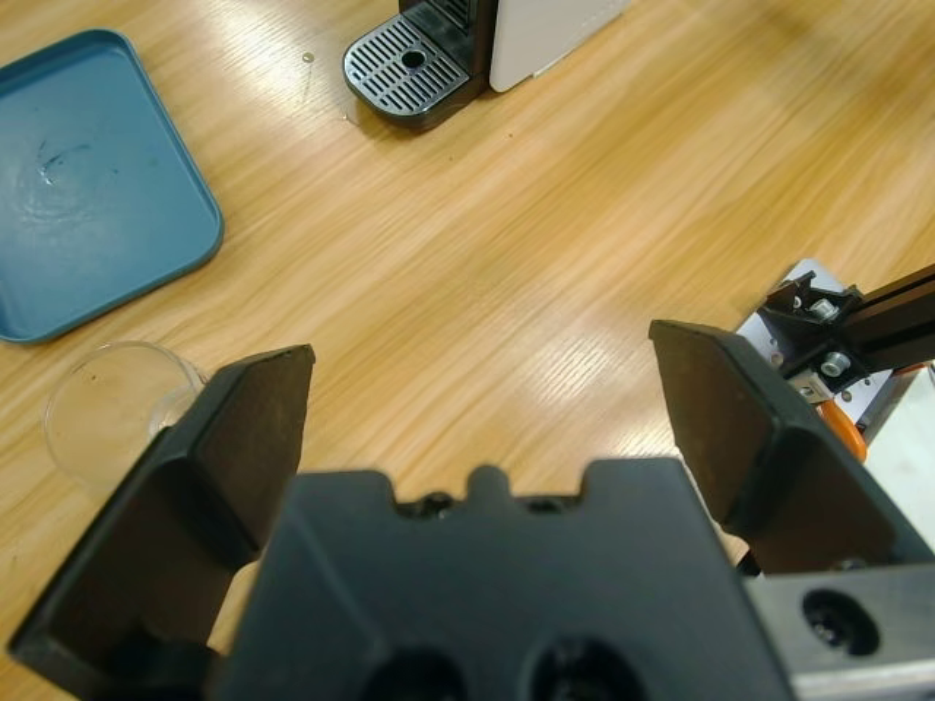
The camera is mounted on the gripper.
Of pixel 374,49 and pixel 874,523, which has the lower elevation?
Pixel 374,49.
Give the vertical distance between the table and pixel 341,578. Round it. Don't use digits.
Twenty-five centimetres.
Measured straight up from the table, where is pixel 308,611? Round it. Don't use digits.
Twenty-six centimetres.
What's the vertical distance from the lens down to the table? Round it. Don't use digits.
Thirty centimetres.
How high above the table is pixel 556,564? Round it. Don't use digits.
Twenty-six centimetres.
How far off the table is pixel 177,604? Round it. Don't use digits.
Twenty-two centimetres.
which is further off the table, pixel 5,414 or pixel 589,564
Pixel 589,564.
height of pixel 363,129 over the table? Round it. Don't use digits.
Zero centimetres.
